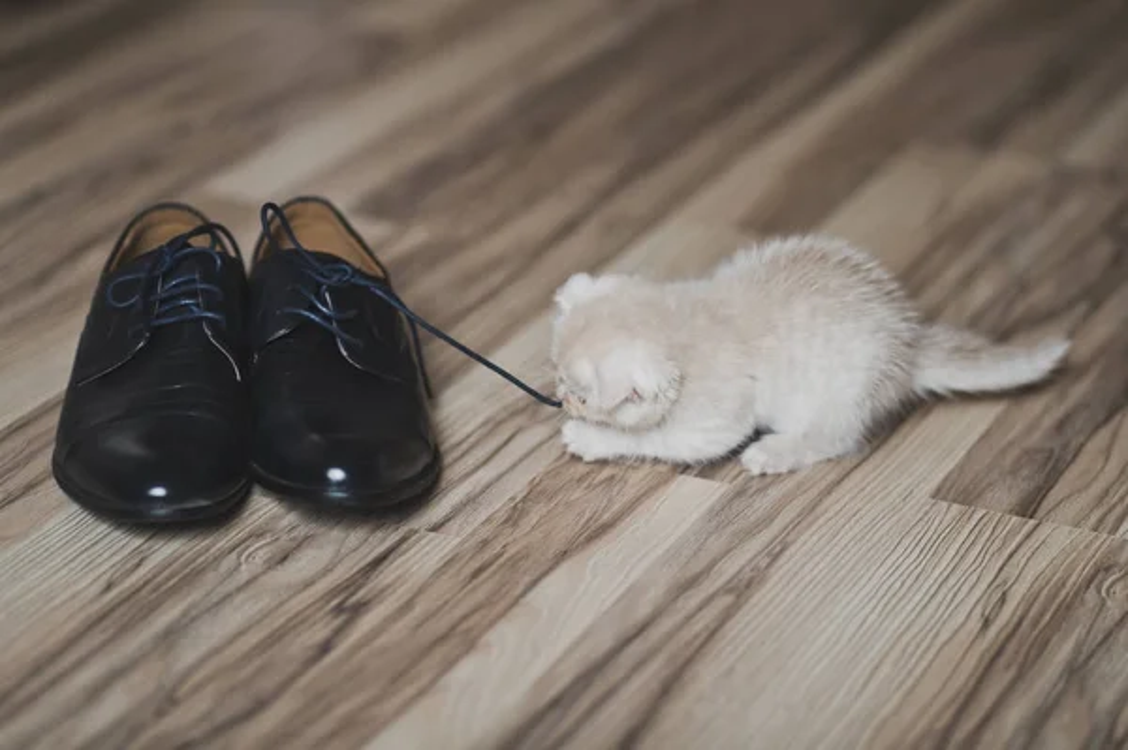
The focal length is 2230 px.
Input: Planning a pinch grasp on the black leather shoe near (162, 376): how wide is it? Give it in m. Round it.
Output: About 0.1 m
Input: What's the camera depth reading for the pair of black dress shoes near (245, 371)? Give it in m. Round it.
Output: About 1.3 m
